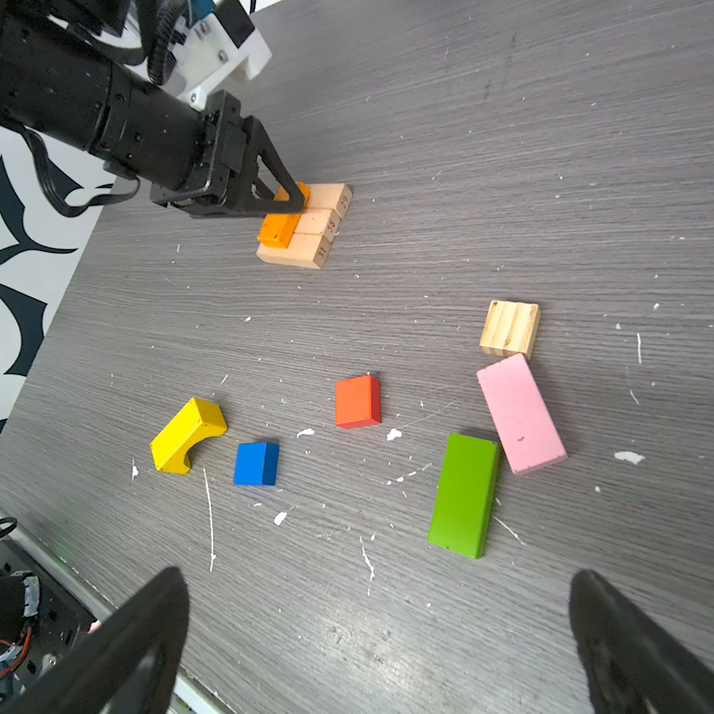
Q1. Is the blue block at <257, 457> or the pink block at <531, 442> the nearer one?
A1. The pink block

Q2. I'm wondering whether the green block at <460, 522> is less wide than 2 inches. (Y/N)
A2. Y

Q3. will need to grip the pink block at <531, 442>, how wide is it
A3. 1.1 inches

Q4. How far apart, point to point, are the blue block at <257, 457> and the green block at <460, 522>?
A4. 6.2 inches

